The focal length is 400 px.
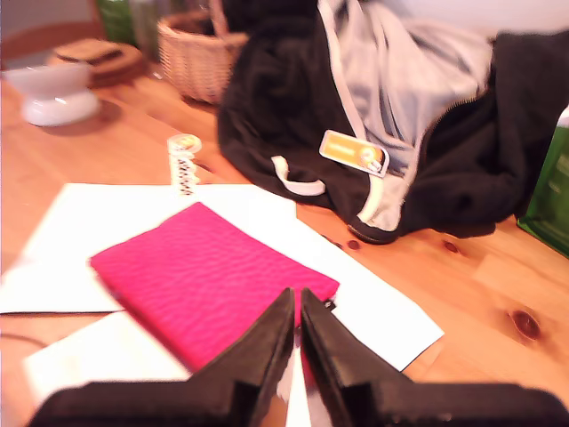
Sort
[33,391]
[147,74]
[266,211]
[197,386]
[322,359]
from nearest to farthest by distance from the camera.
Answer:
1. [197,386]
2. [322,359]
3. [33,391]
4. [266,211]
5. [147,74]

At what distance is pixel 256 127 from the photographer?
585 millimetres

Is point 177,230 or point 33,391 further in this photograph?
point 177,230

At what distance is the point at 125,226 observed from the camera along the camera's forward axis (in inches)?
18.52

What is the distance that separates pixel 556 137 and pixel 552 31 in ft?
0.71

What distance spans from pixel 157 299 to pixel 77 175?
30.2cm

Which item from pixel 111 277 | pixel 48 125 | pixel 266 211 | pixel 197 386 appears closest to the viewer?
pixel 197 386

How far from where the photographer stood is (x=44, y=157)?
59.5 centimetres

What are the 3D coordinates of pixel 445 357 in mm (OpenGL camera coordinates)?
(129, -118, -337)

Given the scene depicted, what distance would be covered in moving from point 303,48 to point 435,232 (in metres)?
0.31

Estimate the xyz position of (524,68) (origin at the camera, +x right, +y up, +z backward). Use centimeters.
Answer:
(26.4, 16.6, -45.6)

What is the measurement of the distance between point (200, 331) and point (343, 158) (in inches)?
12.38

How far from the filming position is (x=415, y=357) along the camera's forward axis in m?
0.34

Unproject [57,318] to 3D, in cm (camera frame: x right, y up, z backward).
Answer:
(-21.4, -9.4, -37.1)

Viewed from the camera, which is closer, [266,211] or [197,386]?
[197,386]

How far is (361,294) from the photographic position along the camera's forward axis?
15.28 inches

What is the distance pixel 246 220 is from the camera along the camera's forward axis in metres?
0.48

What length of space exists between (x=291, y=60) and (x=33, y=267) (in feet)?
1.35

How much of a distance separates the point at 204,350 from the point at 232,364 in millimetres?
253

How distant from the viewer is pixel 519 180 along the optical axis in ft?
1.36

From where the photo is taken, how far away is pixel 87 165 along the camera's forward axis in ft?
1.89

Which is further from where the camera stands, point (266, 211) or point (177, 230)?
point (266, 211)

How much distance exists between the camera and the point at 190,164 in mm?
578
